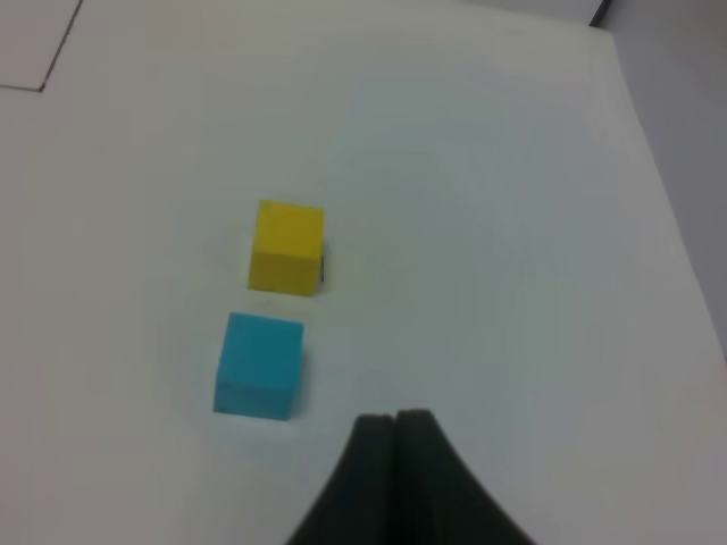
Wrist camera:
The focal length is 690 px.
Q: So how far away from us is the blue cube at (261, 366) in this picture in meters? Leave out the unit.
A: 0.351
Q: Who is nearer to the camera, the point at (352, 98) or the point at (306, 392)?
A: point at (306, 392)
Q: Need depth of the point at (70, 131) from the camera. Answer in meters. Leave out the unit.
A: 0.463
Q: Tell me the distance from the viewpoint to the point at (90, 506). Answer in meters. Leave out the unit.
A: 0.325
